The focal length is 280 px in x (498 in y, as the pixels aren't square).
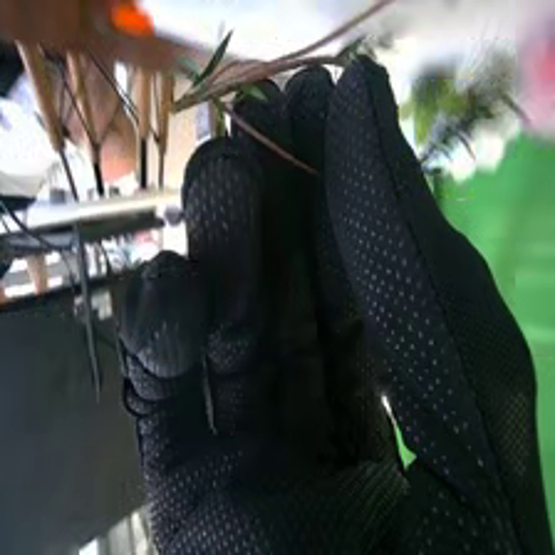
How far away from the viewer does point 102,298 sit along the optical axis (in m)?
0.61

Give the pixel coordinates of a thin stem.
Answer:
(239, 80)

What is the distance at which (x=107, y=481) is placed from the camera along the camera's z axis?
2.001 feet
